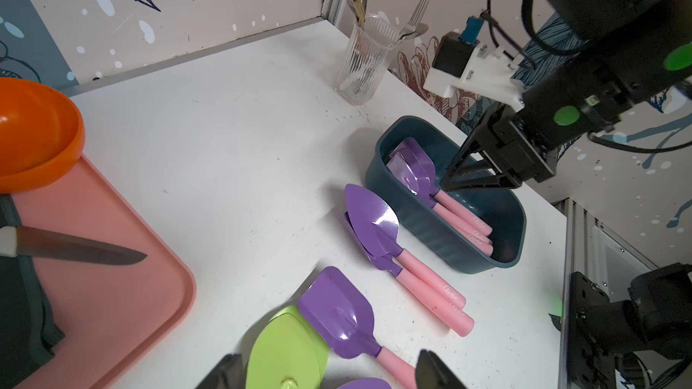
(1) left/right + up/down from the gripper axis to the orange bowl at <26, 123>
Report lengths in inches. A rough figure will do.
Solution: 12 left; 2 up
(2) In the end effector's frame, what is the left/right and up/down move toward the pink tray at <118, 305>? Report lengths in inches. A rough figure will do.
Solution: 8 left; 3 down
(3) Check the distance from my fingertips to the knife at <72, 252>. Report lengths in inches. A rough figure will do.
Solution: 11
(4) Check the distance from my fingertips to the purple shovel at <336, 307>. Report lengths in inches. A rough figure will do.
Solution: 7
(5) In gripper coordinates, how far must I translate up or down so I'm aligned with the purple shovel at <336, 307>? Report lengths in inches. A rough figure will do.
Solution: 4 down
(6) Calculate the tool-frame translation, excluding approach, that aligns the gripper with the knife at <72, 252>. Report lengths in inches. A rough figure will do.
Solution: 9 left; 2 down
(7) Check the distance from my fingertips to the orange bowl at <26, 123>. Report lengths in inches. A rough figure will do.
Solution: 14
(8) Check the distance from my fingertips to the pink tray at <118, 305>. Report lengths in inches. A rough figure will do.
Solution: 9
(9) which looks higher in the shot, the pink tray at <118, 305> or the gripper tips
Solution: the pink tray at <118, 305>
